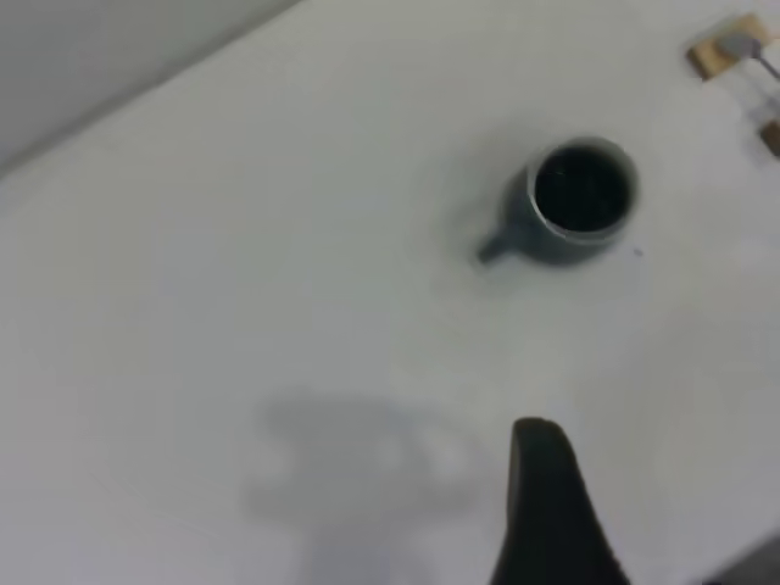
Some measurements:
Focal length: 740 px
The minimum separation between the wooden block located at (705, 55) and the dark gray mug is 5.5 inches.
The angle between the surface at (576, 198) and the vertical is 65 degrees.
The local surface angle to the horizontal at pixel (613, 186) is 49 degrees.
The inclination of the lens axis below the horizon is 81 degrees.
